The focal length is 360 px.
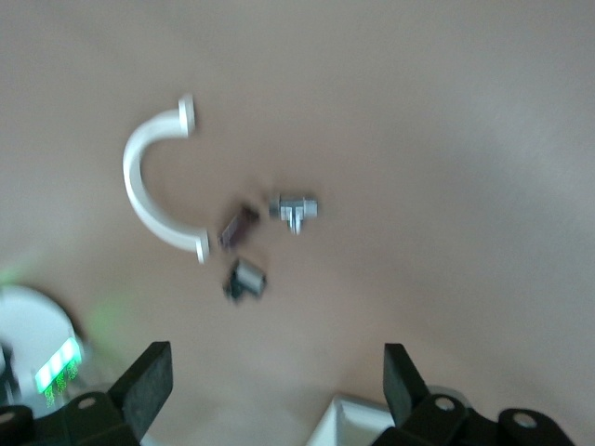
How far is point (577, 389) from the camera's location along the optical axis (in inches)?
21.57

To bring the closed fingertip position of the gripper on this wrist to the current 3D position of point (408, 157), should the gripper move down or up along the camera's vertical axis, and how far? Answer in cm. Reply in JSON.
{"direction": "up", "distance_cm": 13.9}

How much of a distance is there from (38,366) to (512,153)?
728 mm

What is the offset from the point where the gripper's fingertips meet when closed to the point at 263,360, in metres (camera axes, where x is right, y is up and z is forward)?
(-0.052, -0.162, 0.440)

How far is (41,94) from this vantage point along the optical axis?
0.413 metres

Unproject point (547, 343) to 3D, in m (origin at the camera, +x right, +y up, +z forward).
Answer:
(0.351, -0.166, 0.508)

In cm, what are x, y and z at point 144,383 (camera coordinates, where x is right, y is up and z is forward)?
(-5.4, -5.4, 12.3)

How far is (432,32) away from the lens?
334mm

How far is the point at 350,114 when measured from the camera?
382 mm

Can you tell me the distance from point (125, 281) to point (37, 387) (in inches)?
8.95

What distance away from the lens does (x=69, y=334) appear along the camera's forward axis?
0.599 meters

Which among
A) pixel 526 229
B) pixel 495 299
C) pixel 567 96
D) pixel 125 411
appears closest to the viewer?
pixel 125 411

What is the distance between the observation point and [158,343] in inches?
5.71

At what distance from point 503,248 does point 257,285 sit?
31.8cm

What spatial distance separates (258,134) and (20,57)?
0.274 meters

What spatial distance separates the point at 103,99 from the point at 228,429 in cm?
65.0

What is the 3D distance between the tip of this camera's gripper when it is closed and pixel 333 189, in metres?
0.289

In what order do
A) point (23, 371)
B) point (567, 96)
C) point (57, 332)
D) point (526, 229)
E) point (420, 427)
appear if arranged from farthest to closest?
point (57, 332) → point (23, 371) → point (526, 229) → point (567, 96) → point (420, 427)

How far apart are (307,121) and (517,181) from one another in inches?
9.50

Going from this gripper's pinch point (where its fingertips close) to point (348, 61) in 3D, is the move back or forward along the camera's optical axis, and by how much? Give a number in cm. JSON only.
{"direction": "forward", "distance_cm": 19.2}

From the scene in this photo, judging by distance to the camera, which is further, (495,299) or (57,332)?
(57,332)

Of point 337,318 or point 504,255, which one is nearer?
point 504,255

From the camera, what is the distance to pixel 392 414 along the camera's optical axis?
138 mm

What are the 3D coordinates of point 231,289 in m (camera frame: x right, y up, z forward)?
(-0.099, -0.089, 0.513)

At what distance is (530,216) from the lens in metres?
0.414

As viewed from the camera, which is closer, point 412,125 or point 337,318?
point 412,125

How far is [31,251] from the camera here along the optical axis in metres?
0.541
